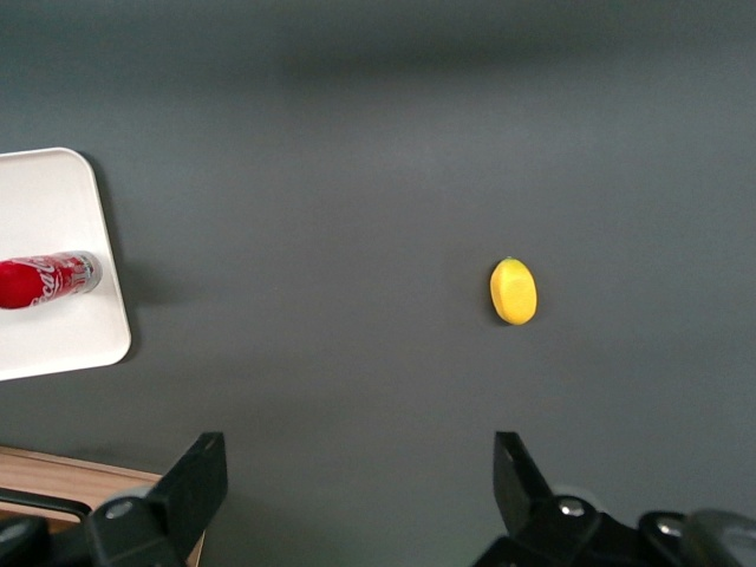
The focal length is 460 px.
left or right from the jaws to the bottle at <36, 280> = left
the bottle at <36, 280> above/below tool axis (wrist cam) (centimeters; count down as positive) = -2
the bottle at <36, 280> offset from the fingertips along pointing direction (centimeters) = 27
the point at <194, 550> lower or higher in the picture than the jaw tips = lower
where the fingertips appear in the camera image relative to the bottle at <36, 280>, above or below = below
